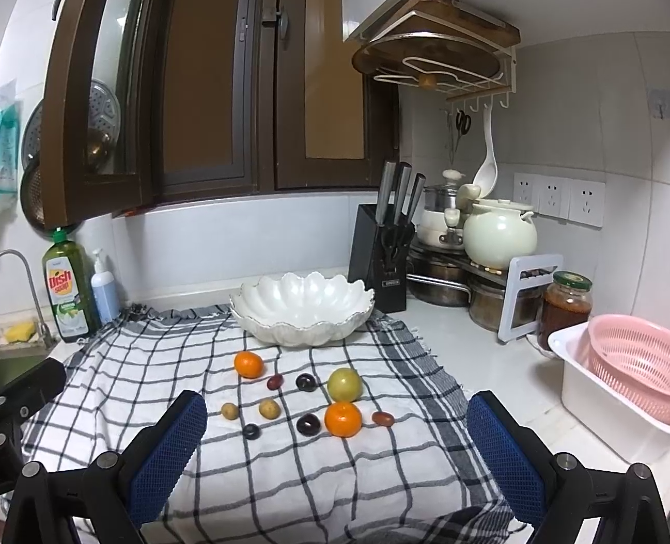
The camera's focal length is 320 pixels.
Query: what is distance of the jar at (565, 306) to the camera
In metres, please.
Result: The jar at (565, 306) sits about 0.458m away.
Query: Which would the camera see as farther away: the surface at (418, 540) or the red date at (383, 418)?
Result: The red date at (383, 418), I'd say.
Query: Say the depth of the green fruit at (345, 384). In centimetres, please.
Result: 39.8cm from the camera.
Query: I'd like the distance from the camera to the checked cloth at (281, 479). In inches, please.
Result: Its depth is about 10.9in.
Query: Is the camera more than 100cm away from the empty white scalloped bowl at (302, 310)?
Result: No
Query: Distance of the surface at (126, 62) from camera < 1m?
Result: Yes
